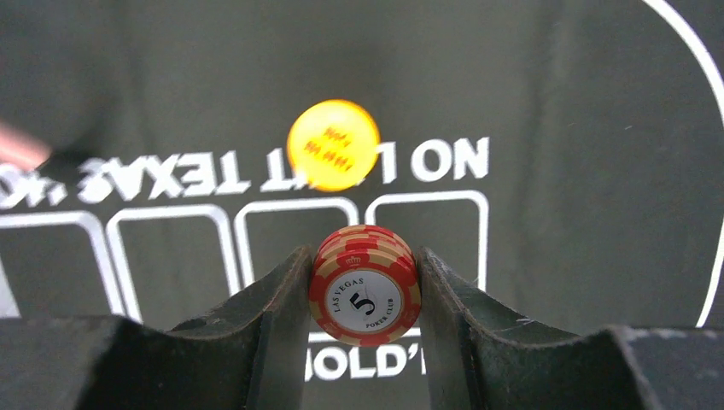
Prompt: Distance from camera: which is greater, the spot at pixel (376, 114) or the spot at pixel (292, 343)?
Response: The spot at pixel (376, 114)

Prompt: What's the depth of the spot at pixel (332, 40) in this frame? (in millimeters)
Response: 196 mm

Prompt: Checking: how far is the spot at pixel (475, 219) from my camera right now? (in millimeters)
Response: 224 mm

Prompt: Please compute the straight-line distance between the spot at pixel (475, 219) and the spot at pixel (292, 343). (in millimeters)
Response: 152 mm

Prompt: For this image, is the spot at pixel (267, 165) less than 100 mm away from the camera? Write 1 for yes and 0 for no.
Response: 0

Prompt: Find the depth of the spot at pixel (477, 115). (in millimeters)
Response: 207 mm

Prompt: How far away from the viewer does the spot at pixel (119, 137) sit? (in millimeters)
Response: 208 mm

